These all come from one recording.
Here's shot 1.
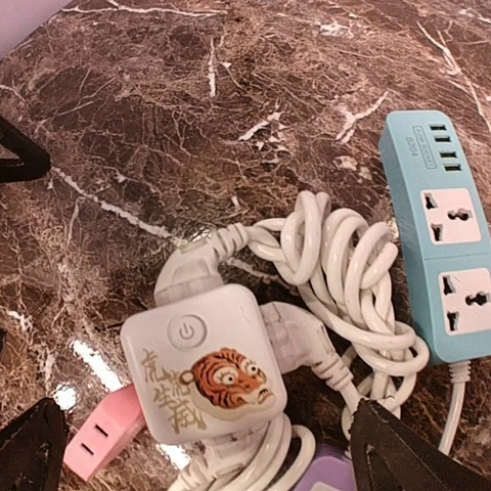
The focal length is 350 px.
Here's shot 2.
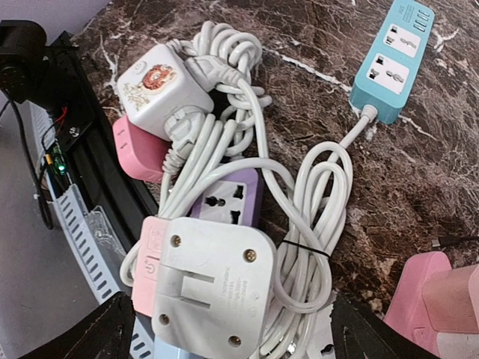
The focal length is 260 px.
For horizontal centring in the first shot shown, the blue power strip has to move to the left.
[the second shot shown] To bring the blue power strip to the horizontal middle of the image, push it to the left.
